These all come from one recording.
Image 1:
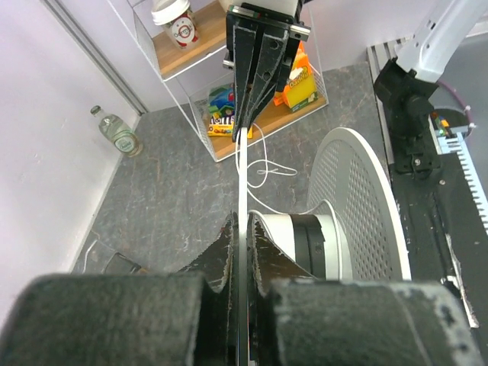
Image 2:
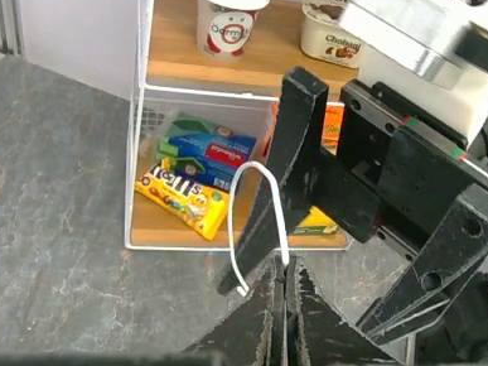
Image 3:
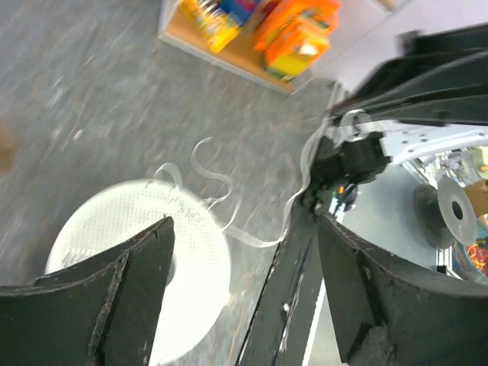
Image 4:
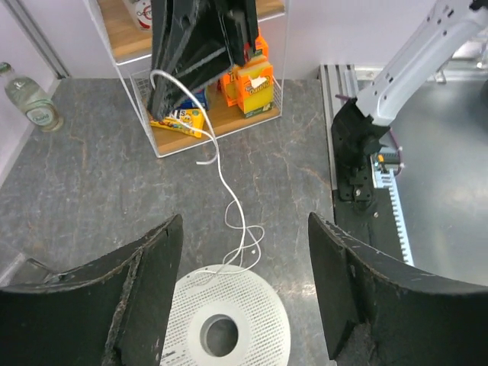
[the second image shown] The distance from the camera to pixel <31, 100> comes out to 0.769 m.
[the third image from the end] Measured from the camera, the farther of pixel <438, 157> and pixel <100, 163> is pixel <100, 163>.
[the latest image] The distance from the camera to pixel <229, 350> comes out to 0.464 m.
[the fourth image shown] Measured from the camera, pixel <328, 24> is 0.709 m away.
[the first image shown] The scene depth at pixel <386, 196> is 0.131 m.
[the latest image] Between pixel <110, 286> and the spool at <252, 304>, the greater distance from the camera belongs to the spool at <252, 304>.
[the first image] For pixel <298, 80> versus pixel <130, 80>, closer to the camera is pixel <298, 80>.
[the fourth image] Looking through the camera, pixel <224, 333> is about 0.477 m away.
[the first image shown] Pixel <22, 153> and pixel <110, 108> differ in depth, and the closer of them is pixel <22, 153>.
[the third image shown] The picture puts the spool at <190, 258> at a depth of 0.362 m.
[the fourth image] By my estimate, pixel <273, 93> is 0.671 m from the camera.
